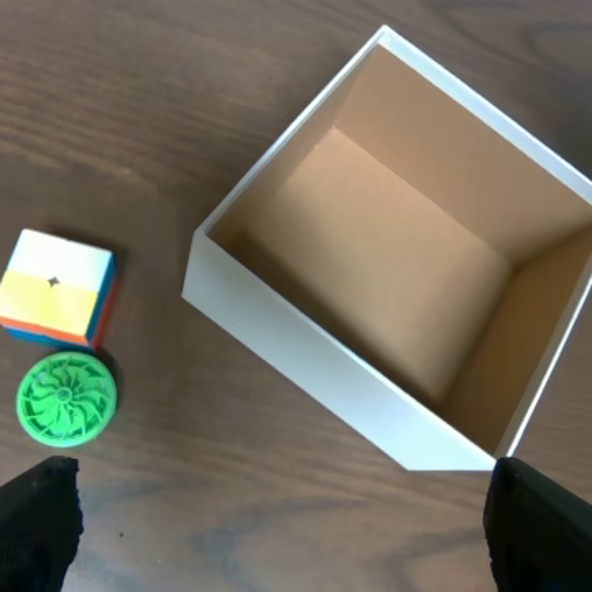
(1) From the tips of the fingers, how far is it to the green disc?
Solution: Approx. 225 millimetres.
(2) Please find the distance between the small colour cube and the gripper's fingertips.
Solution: Approx. 219 millimetres.
